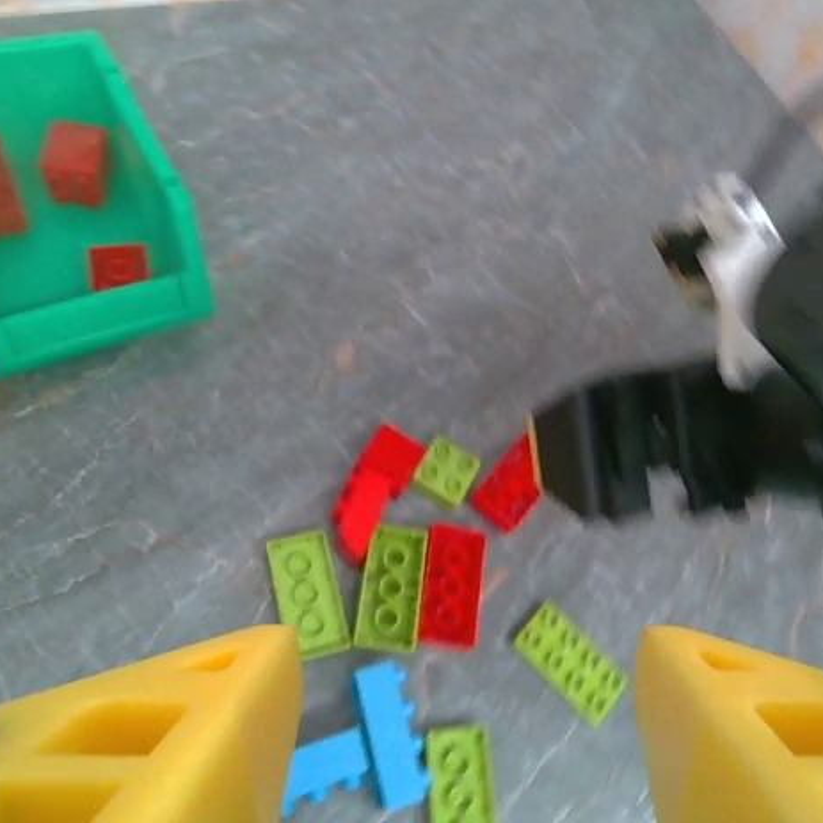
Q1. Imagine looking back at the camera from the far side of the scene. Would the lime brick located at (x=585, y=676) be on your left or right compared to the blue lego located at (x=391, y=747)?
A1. left

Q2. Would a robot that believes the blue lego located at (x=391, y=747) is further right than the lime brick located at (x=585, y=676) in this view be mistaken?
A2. yes

